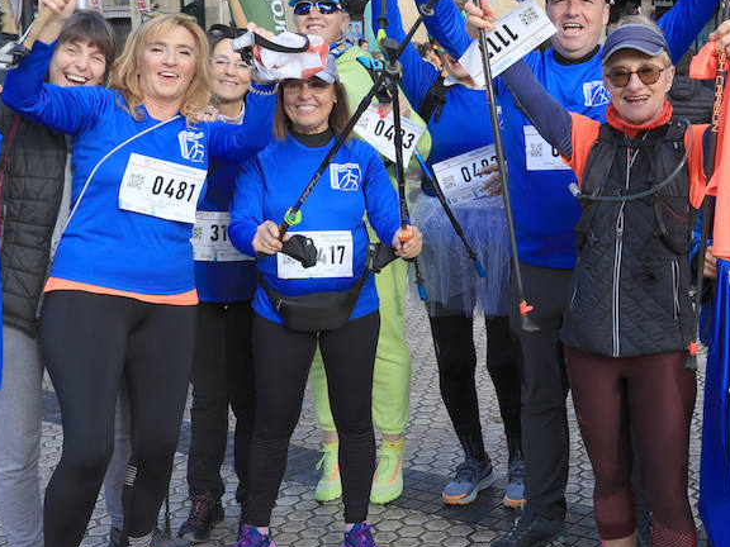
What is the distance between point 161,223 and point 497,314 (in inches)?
62.4

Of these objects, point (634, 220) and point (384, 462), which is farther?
point (384, 462)

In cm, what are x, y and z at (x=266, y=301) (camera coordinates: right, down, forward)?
(-36, 10, 437)

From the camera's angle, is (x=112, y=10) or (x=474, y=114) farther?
(x=112, y=10)

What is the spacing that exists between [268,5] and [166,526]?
12.0 metres

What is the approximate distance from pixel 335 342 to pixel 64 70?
1.39 meters

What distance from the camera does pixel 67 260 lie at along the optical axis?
3.94 metres

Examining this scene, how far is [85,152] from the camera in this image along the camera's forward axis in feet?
13.3

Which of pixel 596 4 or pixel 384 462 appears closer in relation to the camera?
pixel 596 4

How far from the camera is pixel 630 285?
3.47 m

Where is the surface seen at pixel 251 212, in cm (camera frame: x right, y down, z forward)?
(-42, -24, 437)

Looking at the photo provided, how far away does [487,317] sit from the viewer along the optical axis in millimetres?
4940

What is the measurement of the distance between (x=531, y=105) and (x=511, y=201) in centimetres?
61

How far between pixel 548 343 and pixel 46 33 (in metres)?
2.09

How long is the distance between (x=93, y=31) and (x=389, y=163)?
50.8 inches

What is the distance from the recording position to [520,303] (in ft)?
13.0

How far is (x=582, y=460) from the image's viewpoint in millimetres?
5552

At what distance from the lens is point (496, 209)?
4975 mm

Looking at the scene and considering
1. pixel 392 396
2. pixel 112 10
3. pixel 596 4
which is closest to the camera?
pixel 596 4

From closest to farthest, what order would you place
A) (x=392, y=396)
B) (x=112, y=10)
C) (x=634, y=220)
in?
(x=634, y=220)
(x=392, y=396)
(x=112, y=10)

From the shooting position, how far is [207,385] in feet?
15.7

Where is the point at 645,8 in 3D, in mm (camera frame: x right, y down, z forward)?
(9463, -9003, 36677)

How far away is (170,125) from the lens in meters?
4.11
